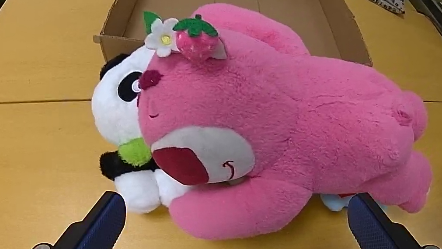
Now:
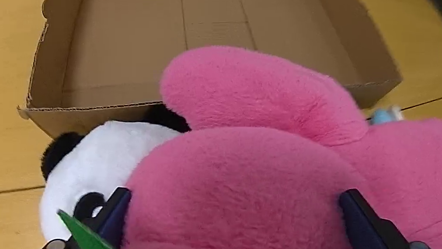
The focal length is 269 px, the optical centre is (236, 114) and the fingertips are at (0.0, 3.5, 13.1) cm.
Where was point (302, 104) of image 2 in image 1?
[265, 33]
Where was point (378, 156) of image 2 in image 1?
[310, 60]
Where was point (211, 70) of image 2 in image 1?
[217, 11]
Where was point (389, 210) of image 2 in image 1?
[302, 81]
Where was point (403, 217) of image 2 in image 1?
[311, 86]
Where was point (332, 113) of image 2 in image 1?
[283, 40]
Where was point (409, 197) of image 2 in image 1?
[320, 79]
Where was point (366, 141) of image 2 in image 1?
[304, 56]
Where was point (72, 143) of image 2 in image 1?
[126, 56]
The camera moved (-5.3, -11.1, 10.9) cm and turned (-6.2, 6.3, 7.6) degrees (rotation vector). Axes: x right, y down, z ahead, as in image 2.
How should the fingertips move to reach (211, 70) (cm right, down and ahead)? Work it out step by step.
Match in image 1: (217, 11)
Lens distortion: too large to triangulate
Estimated depth ≈ 15.4 cm
Right of the camera = (x - centre x) * depth / focal length = (211 - 236) * 15.4 / 269 = -1.4 cm
Down from the camera = (y - centre y) * depth / focal length = (70 - 114) * 15.4 / 269 = -2.5 cm
Offset = (right, down, depth) - fingertips = (-1.4, -2.5, 15.4) - (0.0, 3.5, 13.1) = (-1.4, -6.0, 2.3) cm
Between the fingers? no
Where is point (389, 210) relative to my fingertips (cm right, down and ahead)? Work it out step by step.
Match in image 1: (302, 81)
Lens distortion: too large to triangulate
Estimated depth ≈ 11.8 cm
Right of the camera ≈ 8.0 cm
Down from the camera ≈ 5.0 cm
Offset = (right, down, depth) - fingertips = (8.0, 5.0, 11.8) - (0.0, 3.5, 13.1) = (8.0, 1.5, -1.3) cm
Between the fingers? no
